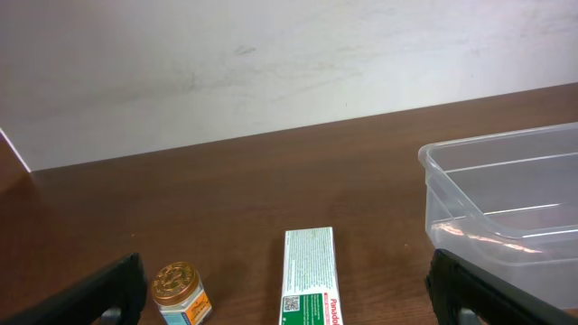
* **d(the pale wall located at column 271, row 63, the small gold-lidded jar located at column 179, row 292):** 17.6 inches
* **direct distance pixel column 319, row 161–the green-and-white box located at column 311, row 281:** 10.4 inches
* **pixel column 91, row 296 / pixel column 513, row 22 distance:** 29.3 inches
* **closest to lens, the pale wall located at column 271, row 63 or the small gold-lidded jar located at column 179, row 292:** the small gold-lidded jar
